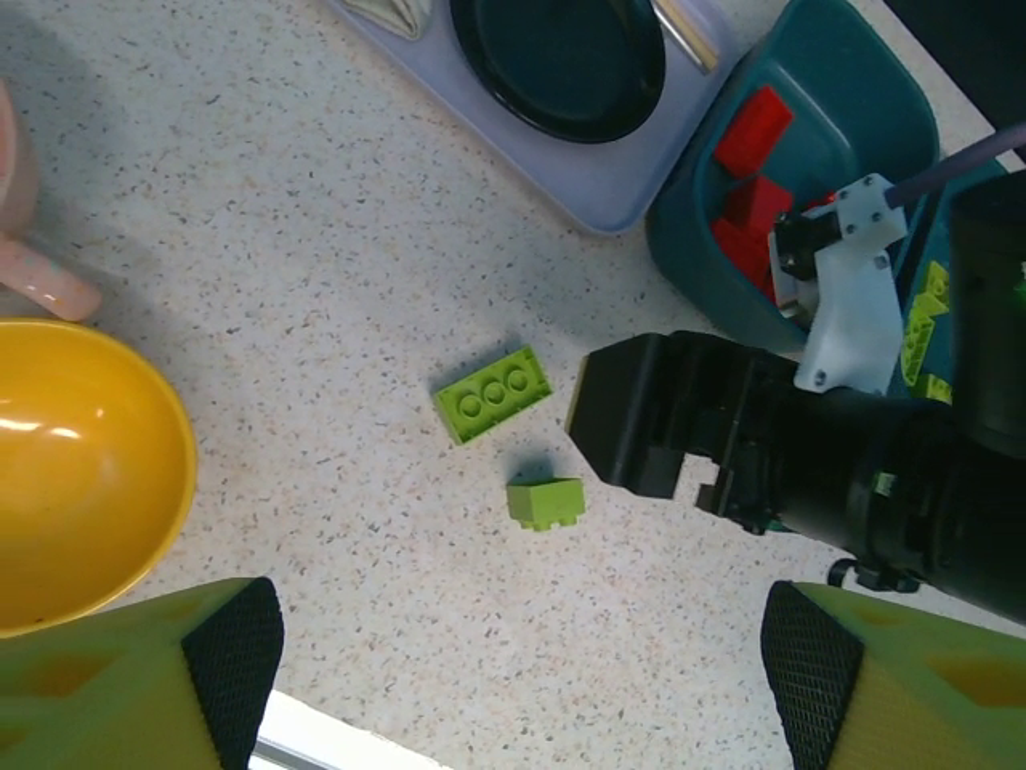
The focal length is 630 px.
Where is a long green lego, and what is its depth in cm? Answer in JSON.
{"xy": [478, 401], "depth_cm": 34.0}
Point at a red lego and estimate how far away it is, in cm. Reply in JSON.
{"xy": [763, 119], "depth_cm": 44.1}
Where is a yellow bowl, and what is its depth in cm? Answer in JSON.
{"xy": [98, 445], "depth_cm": 26.7}
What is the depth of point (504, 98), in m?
0.358
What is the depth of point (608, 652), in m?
0.366
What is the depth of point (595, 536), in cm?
37.2
